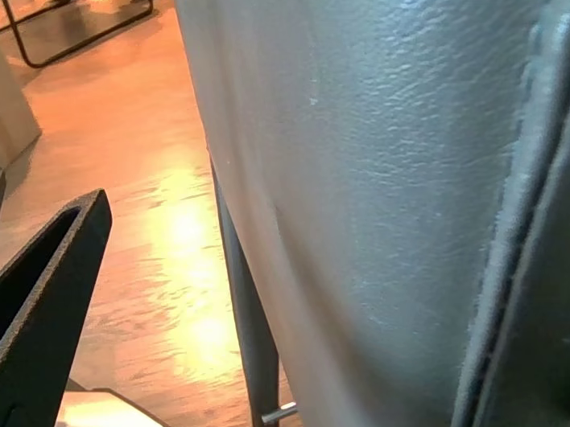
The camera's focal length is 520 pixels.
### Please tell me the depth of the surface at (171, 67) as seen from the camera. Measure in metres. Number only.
1.811

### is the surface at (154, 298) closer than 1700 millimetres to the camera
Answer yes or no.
Yes.

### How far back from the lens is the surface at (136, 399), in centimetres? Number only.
83.4

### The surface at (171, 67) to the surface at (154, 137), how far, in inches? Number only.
18.1

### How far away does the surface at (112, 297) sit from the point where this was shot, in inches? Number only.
39.6

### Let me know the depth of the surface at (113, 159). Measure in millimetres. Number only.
1404

